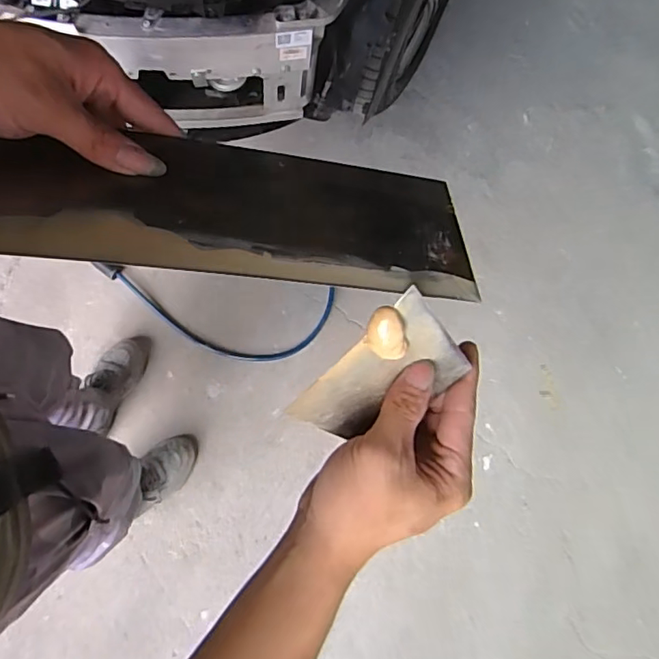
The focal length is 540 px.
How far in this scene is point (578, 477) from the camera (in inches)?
51.62

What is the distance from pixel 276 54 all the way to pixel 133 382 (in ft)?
2.53

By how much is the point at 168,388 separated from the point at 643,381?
1111mm

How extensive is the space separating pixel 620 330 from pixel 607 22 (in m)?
0.90

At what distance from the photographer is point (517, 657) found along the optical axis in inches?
47.56

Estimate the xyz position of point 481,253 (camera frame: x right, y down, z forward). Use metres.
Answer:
(0.373, -0.191, 1.360)

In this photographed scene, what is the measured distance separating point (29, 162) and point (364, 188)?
19.9 centimetres

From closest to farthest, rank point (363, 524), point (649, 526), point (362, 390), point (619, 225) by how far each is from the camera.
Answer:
1. point (363, 524)
2. point (362, 390)
3. point (649, 526)
4. point (619, 225)

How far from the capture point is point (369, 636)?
1243mm

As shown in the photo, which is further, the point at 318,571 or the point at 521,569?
the point at 521,569

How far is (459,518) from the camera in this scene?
4.234 ft

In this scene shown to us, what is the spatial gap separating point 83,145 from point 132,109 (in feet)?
0.14

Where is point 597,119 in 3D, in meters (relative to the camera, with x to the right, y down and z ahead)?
(0.733, -0.578, 1.493)

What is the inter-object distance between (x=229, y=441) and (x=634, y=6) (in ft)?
5.44

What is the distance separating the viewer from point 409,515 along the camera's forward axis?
312 millimetres

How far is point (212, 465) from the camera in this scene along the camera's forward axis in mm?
1248

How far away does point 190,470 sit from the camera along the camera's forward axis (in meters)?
1.22

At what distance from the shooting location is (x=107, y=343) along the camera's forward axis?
1.28 m

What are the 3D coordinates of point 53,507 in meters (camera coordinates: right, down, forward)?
(-0.252, 0.161, 0.497)

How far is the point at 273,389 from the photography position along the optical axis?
4.125 ft

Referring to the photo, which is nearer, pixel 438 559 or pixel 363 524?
pixel 363 524

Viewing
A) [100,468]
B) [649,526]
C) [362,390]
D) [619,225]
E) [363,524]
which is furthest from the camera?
[619,225]

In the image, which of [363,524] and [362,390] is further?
[362,390]
